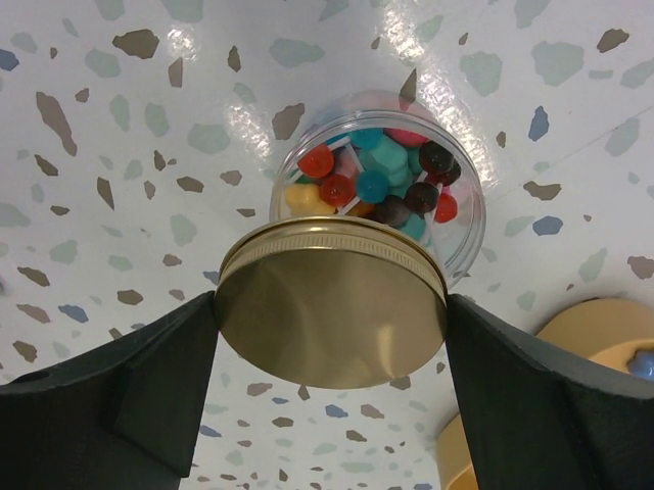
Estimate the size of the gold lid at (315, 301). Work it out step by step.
Actual span ≈ 7.6 cm
Edge pixels: (216, 299), (444, 305)
Apparent span = √((444 − 216)² + (305 − 299)²) = 228 px
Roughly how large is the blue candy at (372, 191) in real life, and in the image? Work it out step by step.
Actual span ≈ 1.4 cm
Edge pixels: (372, 170), (372, 203)
Apparent span = 203 − 170 = 33 px
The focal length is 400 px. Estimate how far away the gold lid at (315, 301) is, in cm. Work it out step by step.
Depth = focal length × actual span / apparent span = 400 × 7.6 / 228 = 13.3 cm
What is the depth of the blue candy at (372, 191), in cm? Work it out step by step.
Depth = focal length × actual span / apparent span = 400 × 1.4 / 33 = 17.0 cm
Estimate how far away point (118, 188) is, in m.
0.21
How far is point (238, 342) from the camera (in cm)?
14.9
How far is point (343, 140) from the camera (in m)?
0.16
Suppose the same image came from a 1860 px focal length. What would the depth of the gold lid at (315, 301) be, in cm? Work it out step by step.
Depth = focal length × actual span / apparent span = 1860 × 7.6 / 228 = 62.0 cm
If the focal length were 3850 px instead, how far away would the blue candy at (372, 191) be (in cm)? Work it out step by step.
Depth = focal length × actual span / apparent span = 3850 × 1.4 / 33 = 163.3 cm
